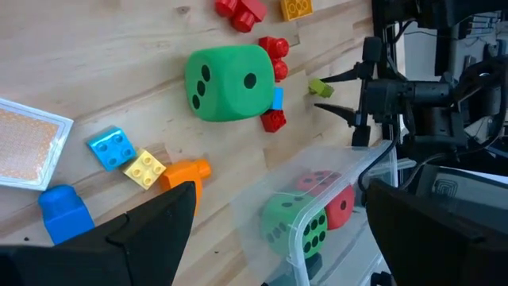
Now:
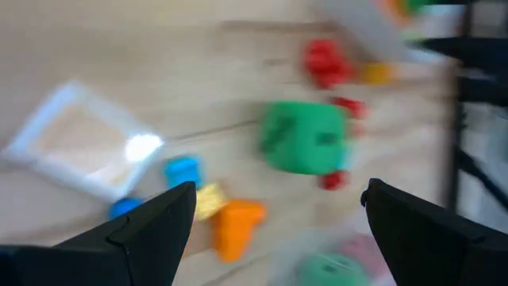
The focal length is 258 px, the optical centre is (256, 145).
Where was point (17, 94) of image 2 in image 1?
out of view
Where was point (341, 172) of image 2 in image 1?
[279, 113]
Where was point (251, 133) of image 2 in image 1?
[177, 92]
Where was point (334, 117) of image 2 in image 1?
[256, 57]
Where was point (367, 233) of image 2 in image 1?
[315, 164]
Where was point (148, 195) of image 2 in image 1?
[77, 180]
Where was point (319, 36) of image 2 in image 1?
out of view
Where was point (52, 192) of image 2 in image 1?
out of view
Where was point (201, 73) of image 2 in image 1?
[100, 34]
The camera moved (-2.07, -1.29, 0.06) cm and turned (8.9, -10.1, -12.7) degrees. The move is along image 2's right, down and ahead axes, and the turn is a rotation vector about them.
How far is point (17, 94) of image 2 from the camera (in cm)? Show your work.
Same point in image 1: out of view, so can't triangulate
Estimated depth ≈ 20.4 cm
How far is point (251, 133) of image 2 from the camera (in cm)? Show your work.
Same point in image 1: (177, 92)
Lens distortion: small
With the camera's turn undone = (177, 92) rotated by (-8.9, 10.1, 12.7) degrees = (234, 123)
Shift in x = 234 - 251 = -17 px
Pixels from centre = 234 - 256 = -22 px
Depth = (focal length × move right - pixels from centre × move ahead) / shift = (258 × (-2.07) - (-22) × 0.06) / (-17) = (-534.06 - (-1.32)) / (-17) = -532.74 / (-17) = 31.3 cm
